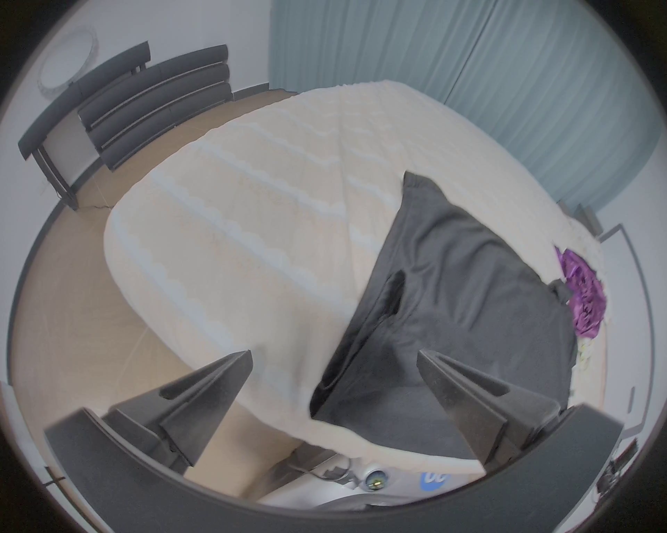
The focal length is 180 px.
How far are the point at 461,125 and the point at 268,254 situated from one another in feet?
3.239

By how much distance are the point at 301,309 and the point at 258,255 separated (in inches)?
2.36

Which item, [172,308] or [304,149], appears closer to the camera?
[172,308]

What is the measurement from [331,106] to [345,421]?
521 mm

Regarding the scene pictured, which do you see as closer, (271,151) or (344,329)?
(344,329)

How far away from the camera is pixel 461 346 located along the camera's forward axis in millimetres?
144

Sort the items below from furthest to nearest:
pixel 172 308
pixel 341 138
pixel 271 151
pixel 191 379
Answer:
1. pixel 341 138
2. pixel 271 151
3. pixel 172 308
4. pixel 191 379

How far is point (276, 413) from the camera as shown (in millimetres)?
114

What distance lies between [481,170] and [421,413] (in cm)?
55.6

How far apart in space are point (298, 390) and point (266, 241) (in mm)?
128

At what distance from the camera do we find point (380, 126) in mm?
318

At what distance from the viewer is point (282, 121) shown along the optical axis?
252 millimetres

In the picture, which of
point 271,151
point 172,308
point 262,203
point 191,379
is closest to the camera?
point 191,379

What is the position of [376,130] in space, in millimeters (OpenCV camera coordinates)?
(88, -275, 306)

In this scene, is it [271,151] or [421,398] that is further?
[271,151]

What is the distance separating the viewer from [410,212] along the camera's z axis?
0.684 ft

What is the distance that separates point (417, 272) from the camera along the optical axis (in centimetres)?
17.4

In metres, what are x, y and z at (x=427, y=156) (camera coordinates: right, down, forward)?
(0.190, -0.222, 0.303)

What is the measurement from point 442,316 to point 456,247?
0.092 metres

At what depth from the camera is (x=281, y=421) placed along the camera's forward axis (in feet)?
0.376

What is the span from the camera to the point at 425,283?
0.170m

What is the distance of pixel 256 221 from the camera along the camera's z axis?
6.52 inches

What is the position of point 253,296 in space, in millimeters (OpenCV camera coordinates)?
(-63, 24, 137)
